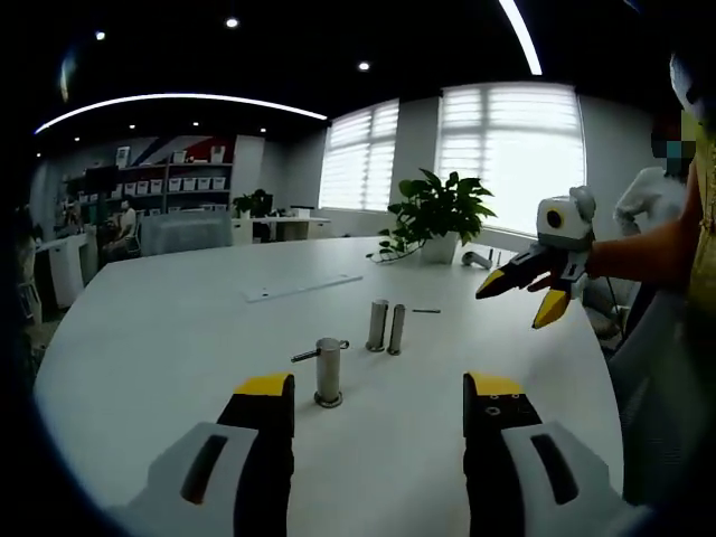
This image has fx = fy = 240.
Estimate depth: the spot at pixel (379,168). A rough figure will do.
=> 3.2 m
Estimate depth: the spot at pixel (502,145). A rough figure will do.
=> 2.0 m
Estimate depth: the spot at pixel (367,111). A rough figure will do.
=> 3.2 m
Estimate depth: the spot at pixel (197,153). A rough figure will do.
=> 3.5 m
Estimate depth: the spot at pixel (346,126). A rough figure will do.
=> 3.6 m
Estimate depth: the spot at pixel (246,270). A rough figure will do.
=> 0.6 m
